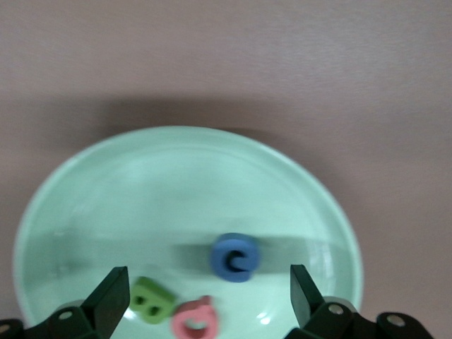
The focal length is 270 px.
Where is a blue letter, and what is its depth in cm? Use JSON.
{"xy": [234, 256], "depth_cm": 16.9}
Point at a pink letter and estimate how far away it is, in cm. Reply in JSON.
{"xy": [195, 318], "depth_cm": 18.3}
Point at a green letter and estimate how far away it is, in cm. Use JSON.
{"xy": [151, 299], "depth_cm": 17.8}
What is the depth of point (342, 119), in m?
0.15
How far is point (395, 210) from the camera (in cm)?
16.7
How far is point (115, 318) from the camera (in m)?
0.13
